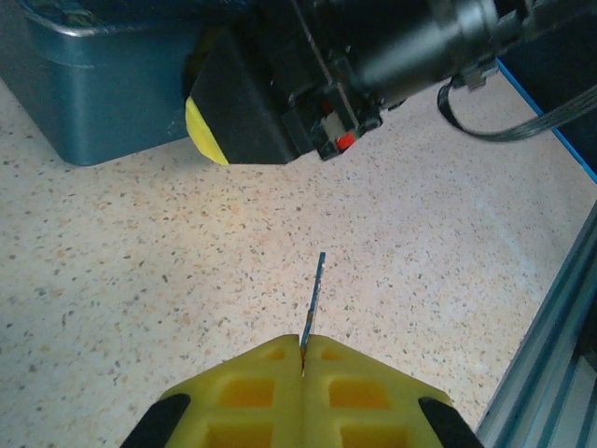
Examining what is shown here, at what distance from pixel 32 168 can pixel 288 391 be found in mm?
190

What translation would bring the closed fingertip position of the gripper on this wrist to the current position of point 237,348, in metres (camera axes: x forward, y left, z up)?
(0.100, 0.034, -0.032)

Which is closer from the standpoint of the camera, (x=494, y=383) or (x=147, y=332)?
(x=147, y=332)

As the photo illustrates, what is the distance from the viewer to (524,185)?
1.464 ft

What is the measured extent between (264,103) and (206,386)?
0.379 feet

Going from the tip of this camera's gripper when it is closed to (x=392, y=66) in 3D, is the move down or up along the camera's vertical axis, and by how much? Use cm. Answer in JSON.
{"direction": "up", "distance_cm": 9.1}

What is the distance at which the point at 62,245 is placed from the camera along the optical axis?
176 mm

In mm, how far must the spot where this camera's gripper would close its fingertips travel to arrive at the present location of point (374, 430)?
35

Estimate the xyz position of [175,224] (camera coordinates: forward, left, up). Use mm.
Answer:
(209, 71, -1)

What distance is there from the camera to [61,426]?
14.5 centimetres

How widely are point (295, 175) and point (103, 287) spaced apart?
148mm

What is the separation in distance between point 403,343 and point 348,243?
0.08 meters

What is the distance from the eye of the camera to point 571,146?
61.6 cm

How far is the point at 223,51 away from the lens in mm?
146

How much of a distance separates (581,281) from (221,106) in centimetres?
44.1

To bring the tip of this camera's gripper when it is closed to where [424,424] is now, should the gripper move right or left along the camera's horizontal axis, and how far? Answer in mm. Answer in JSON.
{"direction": "right", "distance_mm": 19}

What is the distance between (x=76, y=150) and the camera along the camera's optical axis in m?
0.18

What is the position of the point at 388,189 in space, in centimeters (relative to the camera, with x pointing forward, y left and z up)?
(31.5, -7.8, 2.9)

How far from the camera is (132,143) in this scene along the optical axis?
8.04 inches

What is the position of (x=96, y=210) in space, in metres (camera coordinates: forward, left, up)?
(0.191, 0.107, 0.007)

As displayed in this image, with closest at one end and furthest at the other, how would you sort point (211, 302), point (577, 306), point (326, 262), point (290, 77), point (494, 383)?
point (290, 77)
point (211, 302)
point (326, 262)
point (494, 383)
point (577, 306)

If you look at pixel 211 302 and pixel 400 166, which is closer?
pixel 211 302

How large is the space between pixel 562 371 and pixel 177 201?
34.7 cm

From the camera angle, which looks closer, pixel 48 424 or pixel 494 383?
pixel 48 424

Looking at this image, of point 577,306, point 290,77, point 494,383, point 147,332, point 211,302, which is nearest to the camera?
point 290,77

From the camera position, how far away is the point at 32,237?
171 millimetres

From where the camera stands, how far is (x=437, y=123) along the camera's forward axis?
0.41m
